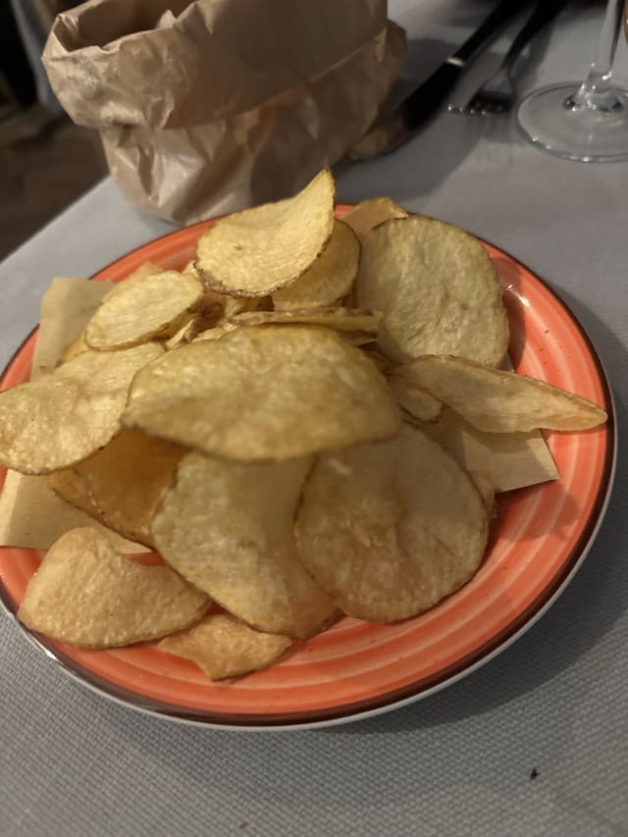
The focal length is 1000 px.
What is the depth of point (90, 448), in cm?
31.7
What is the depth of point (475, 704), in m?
0.306
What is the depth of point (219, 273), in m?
0.354
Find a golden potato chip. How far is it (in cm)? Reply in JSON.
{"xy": [264, 395], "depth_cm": 26.9}
